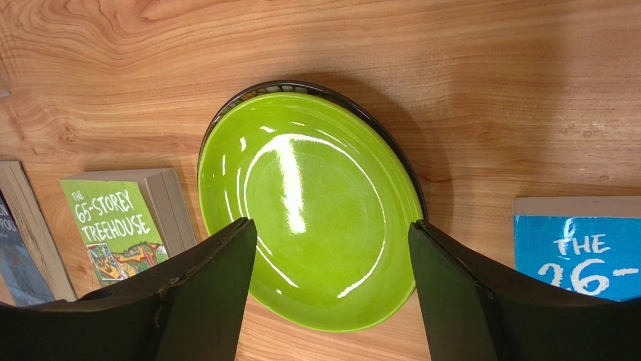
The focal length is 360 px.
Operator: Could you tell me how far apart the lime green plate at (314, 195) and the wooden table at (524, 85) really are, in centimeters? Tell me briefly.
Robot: ~12.2 centimetres
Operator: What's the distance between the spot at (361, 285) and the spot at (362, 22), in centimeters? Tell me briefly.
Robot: approx 14.7 centimetres
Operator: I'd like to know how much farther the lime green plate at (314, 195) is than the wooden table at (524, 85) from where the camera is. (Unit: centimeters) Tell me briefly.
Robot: Close to 5.8 centimetres.
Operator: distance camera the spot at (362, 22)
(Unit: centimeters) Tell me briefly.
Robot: Roughly 18.2 centimetres.
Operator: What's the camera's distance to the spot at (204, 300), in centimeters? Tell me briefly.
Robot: Estimated at 9.5 centimetres.
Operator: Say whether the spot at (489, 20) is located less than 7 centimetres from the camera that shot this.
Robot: No.
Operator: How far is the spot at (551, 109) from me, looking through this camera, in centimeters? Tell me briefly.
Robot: Roughly 15.6 centimetres from the viewpoint.
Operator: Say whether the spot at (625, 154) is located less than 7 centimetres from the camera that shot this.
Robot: No.
